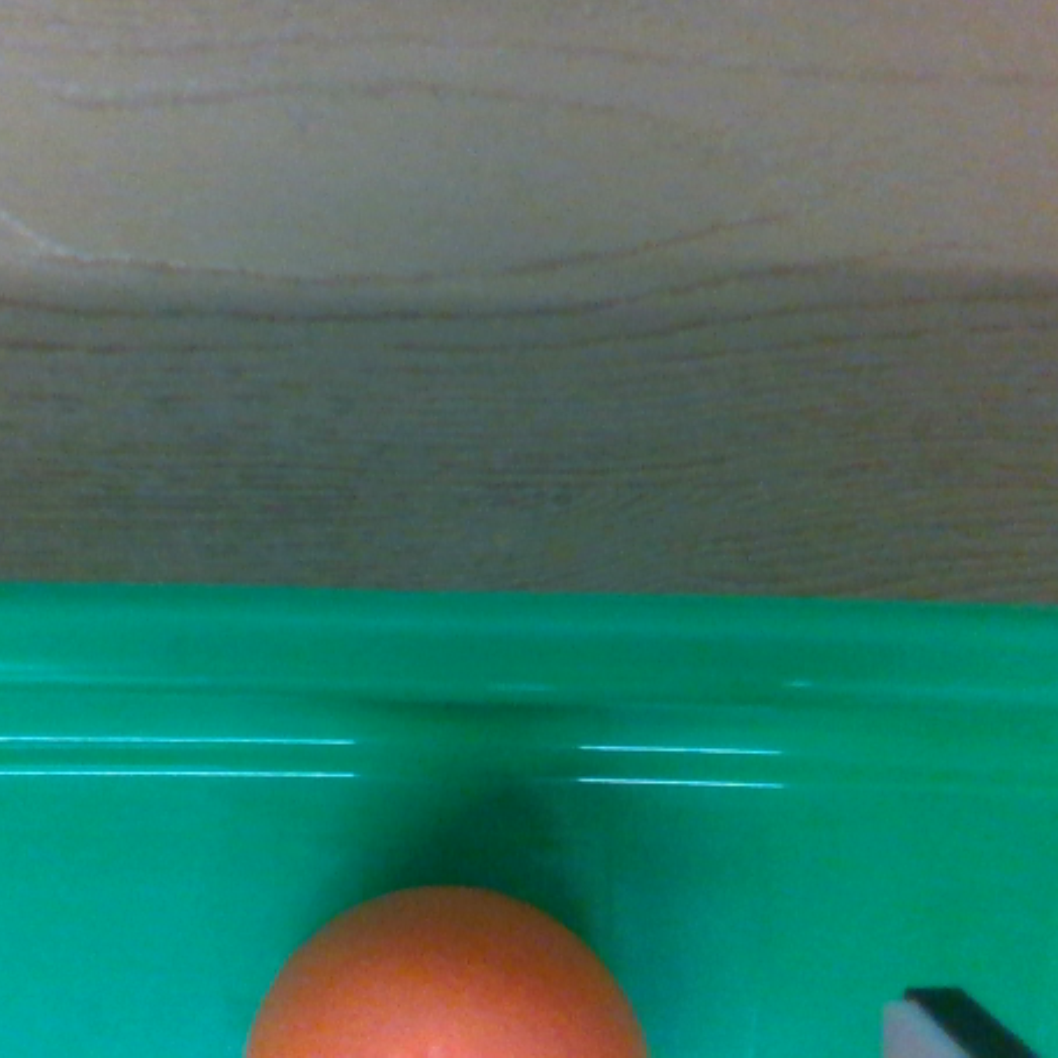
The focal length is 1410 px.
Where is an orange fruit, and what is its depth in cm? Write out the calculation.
Position in the image: (447, 984)
Edge pixels: (282, 971), (608, 971)
Span in the image = 608 - 282 = 326 px
Actual span ≈ 5.6 cm
Depth = focal length * actual span / span in the image = 1410 * 5.6 / 326 = 24.2 cm
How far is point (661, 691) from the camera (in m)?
0.171
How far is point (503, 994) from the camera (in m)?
0.230
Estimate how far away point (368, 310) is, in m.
0.306
